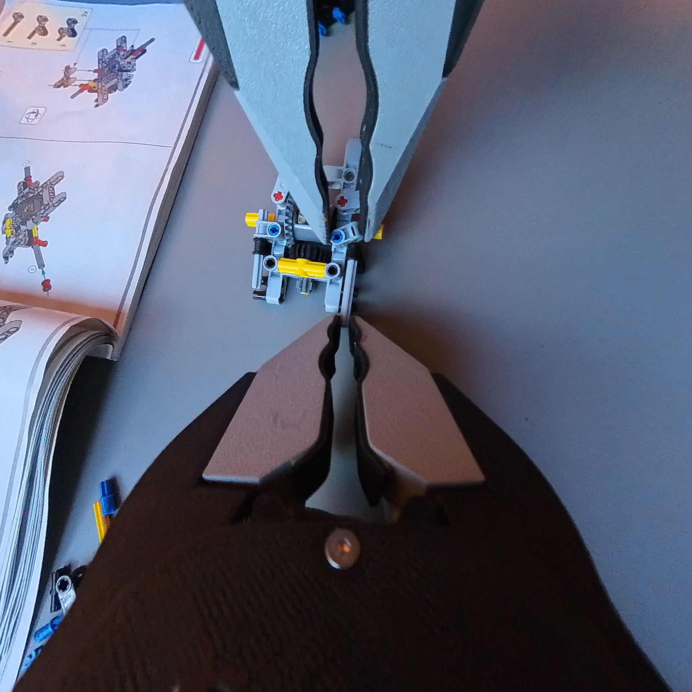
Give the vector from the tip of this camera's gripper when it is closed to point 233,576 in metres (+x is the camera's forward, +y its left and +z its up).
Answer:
(-0.106, 0.018, -0.052)

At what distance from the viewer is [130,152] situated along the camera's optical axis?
7.49 inches

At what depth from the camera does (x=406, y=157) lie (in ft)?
0.362

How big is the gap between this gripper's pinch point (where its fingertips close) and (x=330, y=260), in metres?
0.030

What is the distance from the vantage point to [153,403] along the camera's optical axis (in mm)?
155

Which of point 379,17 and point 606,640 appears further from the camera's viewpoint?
point 379,17

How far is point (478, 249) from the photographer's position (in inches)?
6.19

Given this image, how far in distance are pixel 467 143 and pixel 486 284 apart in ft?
0.298

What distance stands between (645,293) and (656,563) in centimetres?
11.9

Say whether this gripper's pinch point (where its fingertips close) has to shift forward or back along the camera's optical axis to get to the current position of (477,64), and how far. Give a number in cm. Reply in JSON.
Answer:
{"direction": "forward", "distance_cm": 3.3}

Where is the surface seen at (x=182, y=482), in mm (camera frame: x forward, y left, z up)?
(64, 36, -30)

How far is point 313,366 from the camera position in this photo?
9.8 cm

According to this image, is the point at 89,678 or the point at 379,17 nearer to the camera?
the point at 89,678

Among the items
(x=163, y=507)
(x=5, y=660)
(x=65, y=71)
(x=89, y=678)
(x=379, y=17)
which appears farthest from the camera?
(x=65, y=71)

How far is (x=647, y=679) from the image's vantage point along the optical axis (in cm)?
4.0

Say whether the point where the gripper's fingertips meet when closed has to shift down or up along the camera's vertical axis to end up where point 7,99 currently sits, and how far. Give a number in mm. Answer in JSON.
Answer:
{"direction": "up", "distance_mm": 166}

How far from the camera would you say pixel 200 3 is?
7.7cm

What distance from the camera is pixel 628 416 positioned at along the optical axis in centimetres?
13.2

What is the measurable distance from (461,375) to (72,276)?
228 mm

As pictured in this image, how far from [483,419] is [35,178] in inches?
11.76

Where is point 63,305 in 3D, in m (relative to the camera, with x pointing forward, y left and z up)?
(0.169, 0.164, 0.024)

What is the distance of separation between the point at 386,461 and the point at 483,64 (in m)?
0.249

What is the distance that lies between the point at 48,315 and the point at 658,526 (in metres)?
0.290

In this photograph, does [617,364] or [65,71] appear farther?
[65,71]

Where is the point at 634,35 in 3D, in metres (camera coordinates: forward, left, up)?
(0.179, -0.177, 0.191)

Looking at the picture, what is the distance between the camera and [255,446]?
0.072 metres

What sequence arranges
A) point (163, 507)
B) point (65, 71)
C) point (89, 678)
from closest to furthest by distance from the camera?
1. point (89, 678)
2. point (163, 507)
3. point (65, 71)
